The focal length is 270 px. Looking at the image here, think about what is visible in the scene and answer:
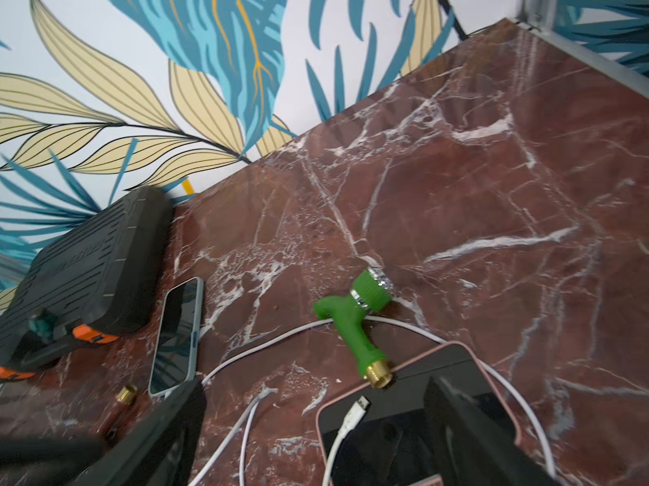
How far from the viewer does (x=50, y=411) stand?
1.434 feet

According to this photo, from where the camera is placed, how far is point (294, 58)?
44.8 centimetres

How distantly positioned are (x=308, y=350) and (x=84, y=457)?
0.20m

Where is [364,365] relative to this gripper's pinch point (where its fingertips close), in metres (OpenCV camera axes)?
(0.038, 0.049, 0.144)

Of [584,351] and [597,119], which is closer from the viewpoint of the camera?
[584,351]

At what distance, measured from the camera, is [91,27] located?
0.37m

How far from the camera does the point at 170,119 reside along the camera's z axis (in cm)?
48.0

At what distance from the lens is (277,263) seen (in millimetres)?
386

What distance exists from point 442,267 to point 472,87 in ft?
0.87

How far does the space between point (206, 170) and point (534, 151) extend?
1.789ft

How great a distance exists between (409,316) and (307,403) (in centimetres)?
13.1

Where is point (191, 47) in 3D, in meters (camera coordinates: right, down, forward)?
(-0.207, -0.284, 0.411)

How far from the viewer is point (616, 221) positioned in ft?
0.80

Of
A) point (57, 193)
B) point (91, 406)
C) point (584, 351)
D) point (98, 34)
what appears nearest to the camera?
point (584, 351)

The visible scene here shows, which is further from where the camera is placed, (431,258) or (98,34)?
(98,34)

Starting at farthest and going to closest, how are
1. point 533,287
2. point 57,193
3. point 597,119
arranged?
point 57,193, point 597,119, point 533,287

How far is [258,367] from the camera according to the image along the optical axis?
319 millimetres

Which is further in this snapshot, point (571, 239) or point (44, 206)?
point (44, 206)

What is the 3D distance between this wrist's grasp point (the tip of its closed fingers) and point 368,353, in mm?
158

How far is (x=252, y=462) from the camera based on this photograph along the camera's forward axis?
27.1 centimetres

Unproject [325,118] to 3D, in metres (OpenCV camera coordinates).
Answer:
(0.000, -0.227, 0.529)

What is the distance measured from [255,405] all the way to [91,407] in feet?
1.00

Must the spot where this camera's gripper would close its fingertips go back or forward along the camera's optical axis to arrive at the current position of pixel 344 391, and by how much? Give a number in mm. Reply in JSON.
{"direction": "forward", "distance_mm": 172}

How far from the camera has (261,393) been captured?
30.2 centimetres

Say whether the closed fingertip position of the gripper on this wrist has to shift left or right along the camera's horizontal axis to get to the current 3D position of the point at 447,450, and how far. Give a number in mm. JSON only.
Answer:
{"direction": "right", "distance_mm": 42}

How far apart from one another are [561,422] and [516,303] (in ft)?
0.27

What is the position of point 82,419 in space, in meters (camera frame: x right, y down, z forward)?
(-0.366, 0.248, 0.398)
